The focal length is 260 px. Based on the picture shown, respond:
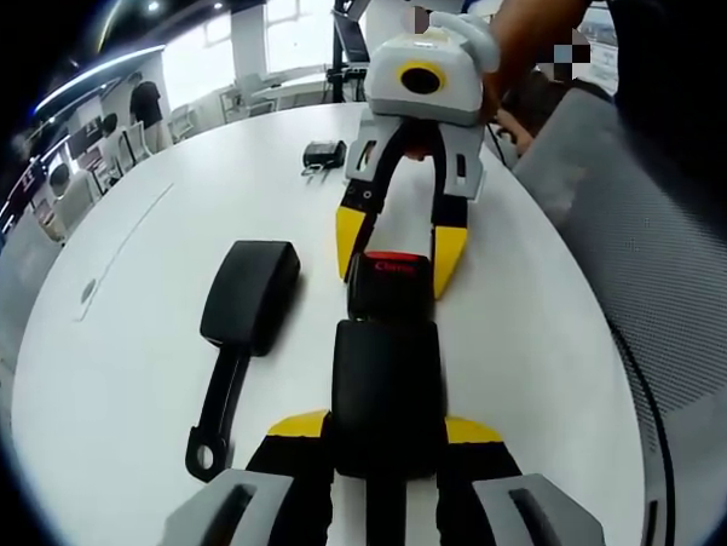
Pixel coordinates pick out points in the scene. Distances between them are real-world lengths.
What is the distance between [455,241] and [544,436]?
13.4 centimetres

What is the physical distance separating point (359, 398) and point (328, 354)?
0.168 ft

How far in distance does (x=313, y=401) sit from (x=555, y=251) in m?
0.242

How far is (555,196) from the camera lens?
0.779ft

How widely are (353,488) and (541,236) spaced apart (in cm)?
26.1

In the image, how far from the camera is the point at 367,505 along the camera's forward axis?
7.4 cm

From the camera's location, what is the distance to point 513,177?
0.295 meters

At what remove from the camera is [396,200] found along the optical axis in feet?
0.812

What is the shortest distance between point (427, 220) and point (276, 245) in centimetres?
13.3

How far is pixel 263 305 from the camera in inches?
5.48

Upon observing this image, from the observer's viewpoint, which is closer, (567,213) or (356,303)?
(356,303)

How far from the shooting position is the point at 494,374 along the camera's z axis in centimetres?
12.7

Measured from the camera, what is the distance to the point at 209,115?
3.046 m

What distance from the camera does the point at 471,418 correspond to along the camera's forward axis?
112 mm

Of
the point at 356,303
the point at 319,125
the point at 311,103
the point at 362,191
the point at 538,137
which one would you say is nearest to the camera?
the point at 356,303

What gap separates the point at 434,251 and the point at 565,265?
143mm

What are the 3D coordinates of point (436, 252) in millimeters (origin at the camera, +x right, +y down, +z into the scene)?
(46, -13, 157)

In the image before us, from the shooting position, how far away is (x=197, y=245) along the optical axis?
223 mm

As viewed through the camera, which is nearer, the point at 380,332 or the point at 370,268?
the point at 380,332

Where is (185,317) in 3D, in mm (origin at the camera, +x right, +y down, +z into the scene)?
(-142, 31, 165)

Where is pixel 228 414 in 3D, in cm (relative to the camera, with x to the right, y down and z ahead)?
(-7.9, 7.8, 11.5)

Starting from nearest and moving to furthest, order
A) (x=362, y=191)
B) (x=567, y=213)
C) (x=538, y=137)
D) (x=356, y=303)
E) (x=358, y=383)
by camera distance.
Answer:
(x=358, y=383)
(x=356, y=303)
(x=362, y=191)
(x=567, y=213)
(x=538, y=137)
